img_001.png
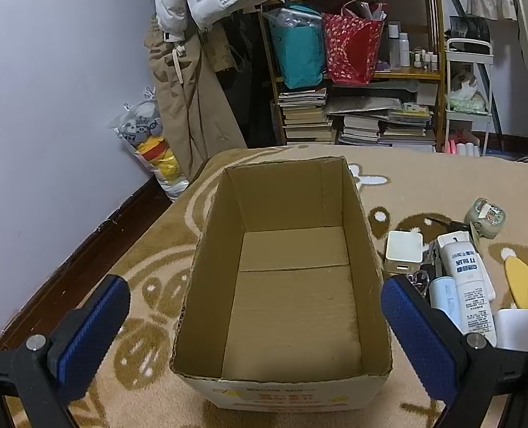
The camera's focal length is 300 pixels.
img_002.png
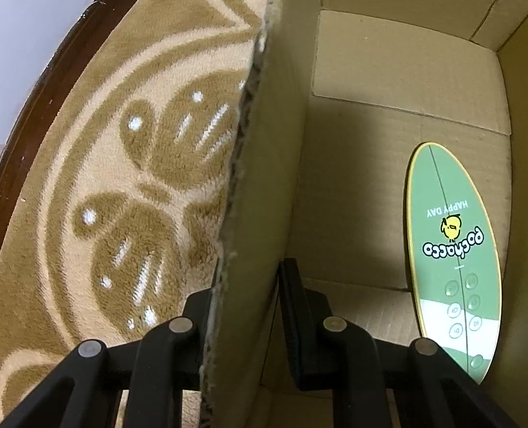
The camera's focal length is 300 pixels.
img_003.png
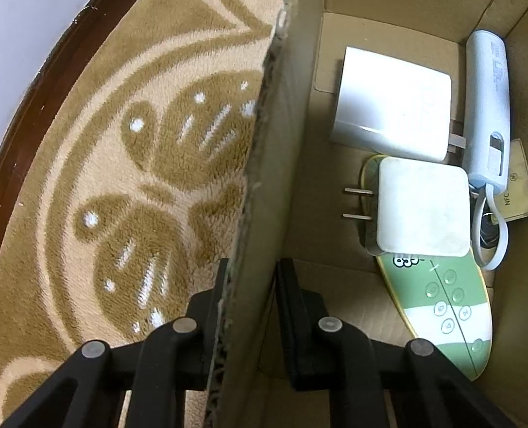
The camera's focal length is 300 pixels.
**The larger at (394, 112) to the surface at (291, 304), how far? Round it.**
approximately 10 centimeters

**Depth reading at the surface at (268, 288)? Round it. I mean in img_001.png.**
approximately 34 centimeters

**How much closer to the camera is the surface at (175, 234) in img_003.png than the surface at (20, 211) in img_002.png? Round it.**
3 centimeters

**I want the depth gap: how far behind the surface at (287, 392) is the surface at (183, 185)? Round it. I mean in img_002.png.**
approximately 4 centimeters

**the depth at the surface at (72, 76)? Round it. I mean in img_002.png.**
approximately 77 centimeters

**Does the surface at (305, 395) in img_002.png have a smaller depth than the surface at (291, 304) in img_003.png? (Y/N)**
N

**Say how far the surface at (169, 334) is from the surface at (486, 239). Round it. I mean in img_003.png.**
approximately 16 centimeters

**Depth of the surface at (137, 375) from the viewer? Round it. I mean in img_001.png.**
approximately 27 centimeters

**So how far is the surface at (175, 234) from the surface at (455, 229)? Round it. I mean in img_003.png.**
approximately 15 centimeters

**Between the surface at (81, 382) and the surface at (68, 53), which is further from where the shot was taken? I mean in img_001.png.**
the surface at (68, 53)

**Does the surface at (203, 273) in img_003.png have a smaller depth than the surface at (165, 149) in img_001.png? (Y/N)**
Y

